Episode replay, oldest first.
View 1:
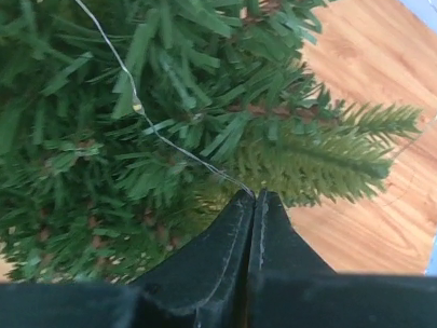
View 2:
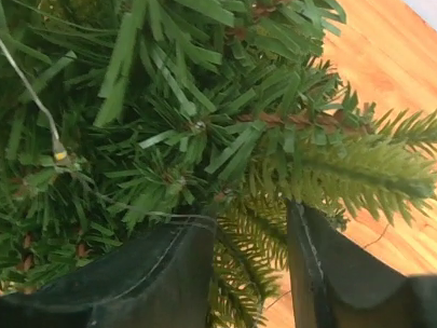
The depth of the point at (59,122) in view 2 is 13.4 centimetres.
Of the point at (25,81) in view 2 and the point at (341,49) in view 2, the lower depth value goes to the point at (25,81) in view 2.
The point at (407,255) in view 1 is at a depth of 60.3 centimetres.
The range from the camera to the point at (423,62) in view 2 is 62.6 centimetres.
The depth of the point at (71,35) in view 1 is 13.4 centimetres.
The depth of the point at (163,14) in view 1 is 11.4 centimetres.
